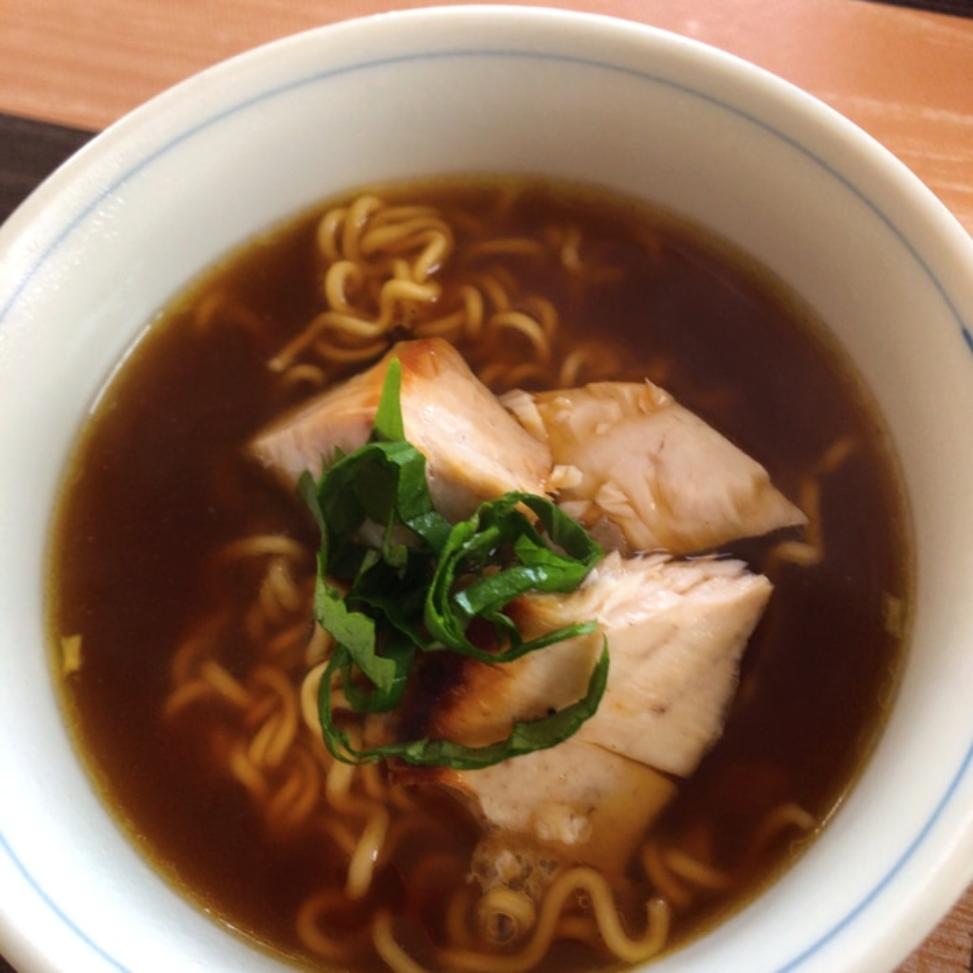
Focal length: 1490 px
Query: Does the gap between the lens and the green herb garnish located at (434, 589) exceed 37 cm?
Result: No
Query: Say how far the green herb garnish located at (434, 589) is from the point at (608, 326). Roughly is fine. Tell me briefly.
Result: ~6 cm
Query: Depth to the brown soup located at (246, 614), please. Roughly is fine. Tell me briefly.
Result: The brown soup located at (246, 614) sits about 21 cm away.
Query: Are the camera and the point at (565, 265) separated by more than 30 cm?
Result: No
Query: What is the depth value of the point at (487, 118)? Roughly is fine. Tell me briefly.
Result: 21 cm from the camera.
